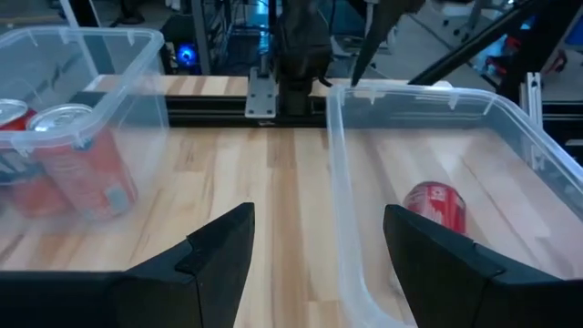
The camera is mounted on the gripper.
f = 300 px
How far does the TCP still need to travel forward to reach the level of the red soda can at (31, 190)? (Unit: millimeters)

Something like 174 millimeters.

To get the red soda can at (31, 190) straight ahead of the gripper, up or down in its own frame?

Move the gripper down.

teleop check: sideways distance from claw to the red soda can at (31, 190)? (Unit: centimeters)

Just about 27.9 centimeters left.

